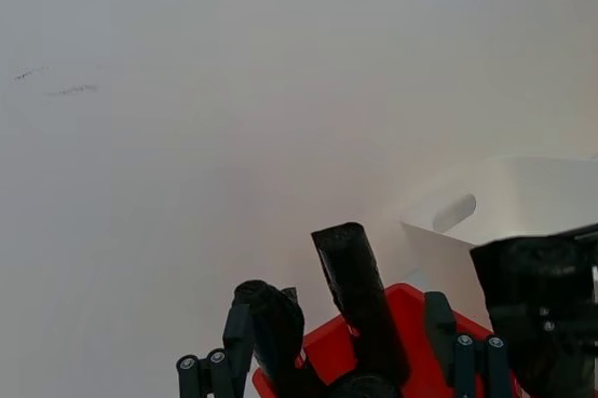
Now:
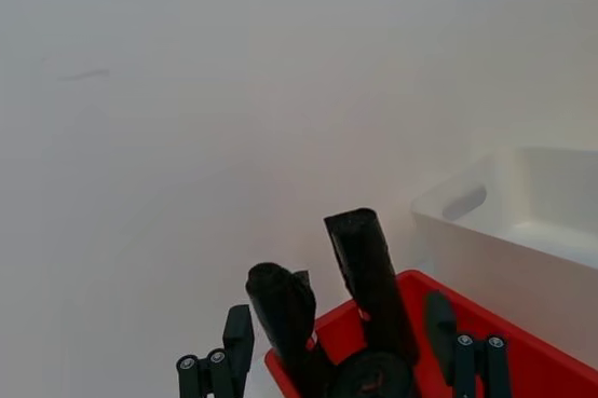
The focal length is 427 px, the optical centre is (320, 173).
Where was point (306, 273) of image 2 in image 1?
[293, 290]
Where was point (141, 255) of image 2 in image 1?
[125, 274]
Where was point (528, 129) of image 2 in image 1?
[515, 139]
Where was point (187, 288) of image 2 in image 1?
[172, 307]
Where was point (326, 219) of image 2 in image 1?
[313, 234]
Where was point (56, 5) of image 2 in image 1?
[35, 22]
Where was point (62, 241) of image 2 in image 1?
[42, 261]
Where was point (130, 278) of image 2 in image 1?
[113, 298]
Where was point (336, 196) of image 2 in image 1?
[324, 210]
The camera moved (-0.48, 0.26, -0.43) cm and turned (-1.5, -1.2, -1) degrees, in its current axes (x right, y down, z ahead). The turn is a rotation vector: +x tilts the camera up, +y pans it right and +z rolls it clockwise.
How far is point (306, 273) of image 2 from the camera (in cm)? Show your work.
Match in image 1: (293, 290)
Lens distortion: small
Corrected for the turn = (293, 290) rotated by (1.5, 1.2, 1) degrees = (300, 278)
Disparity in x = 300 - 306 = -6 px, too small to triangulate
Depth: about 36.3 cm
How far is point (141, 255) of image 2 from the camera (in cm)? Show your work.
Match in image 1: (125, 274)
Lens distortion: small
Corrected for the turn = (125, 274) rotated by (1.5, 1.2, 1) degrees = (135, 258)
Disparity in x = 135 - 141 = -6 px, too small to triangulate
Depth: about 42.0 cm
